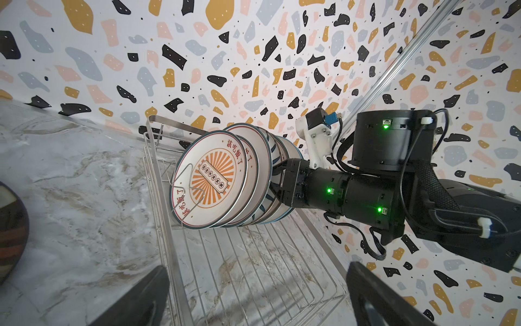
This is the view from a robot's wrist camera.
The left/right gap between the gripper fingers and the dish rack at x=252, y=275 measures 1.0 centimeters to the left.
The left-right offset of the plate at x=210, y=169 with respect to the end effector is 9.1 centimeters to the left.
In this image, the depth of the dish rack is roughly 36.3 centimeters.
Along the tool axis, the plate at x=210, y=169 sits beyond the tool tip by 25.4 centimeters.
